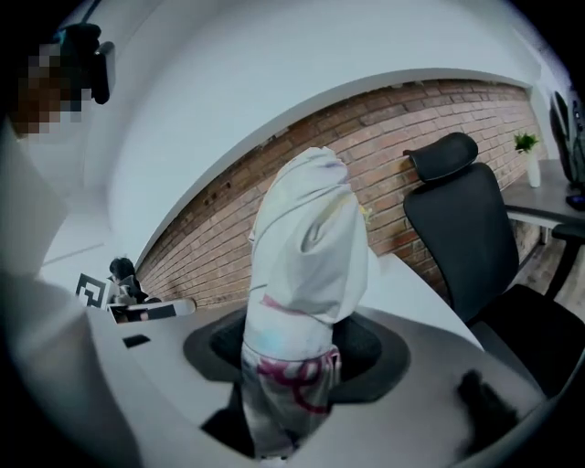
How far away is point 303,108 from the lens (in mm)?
413

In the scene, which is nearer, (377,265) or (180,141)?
(377,265)

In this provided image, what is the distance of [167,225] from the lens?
78.0cm

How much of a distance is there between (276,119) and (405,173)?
56.1cm

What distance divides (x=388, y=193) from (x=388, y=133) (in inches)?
10.28

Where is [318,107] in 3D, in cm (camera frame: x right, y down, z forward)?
(9.3, -49.8, 43.0)

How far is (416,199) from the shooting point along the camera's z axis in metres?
0.374

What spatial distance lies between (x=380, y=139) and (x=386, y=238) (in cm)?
42.6

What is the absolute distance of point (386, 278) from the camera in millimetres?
413

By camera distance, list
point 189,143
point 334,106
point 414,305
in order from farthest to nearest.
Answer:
point 189,143 → point 334,106 → point 414,305

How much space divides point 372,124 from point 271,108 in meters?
0.420

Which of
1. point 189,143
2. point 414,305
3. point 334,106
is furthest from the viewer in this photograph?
point 189,143

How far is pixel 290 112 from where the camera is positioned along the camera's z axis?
414 mm

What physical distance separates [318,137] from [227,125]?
39.1 centimetres

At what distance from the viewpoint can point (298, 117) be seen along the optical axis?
45.6 cm

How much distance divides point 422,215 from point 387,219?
0.165 m

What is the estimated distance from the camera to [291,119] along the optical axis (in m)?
0.454

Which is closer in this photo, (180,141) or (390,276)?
(390,276)

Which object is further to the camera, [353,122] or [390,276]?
[353,122]

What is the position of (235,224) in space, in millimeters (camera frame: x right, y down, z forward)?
(-319, -46, 701)

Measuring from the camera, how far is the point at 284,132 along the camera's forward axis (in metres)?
0.540

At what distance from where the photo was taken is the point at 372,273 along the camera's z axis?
0.425 metres

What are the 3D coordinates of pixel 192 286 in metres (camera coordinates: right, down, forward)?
(-0.838, 0.438, 0.930)
